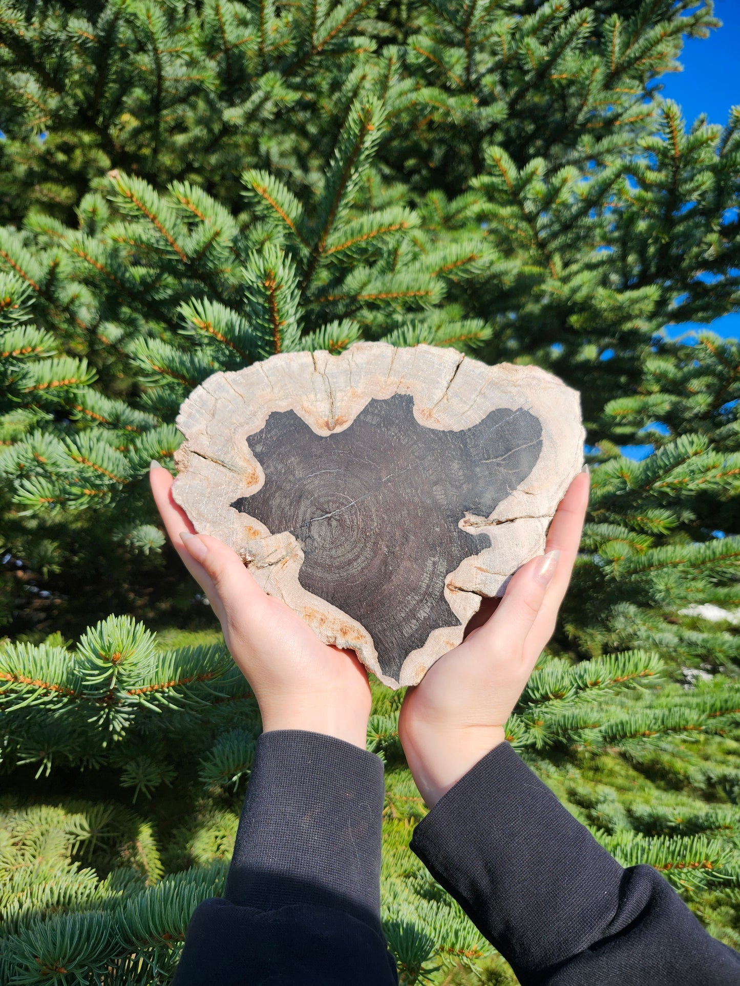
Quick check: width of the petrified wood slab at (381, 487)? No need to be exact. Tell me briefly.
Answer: Maybe 23 cm.
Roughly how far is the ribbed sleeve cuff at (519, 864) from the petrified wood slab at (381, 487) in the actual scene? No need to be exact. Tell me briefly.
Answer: approx 20 cm
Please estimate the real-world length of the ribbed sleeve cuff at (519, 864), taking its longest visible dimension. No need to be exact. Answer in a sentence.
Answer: That's around 9 cm.
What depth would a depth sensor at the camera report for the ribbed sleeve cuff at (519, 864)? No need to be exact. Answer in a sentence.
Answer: I'd estimate 27 cm.
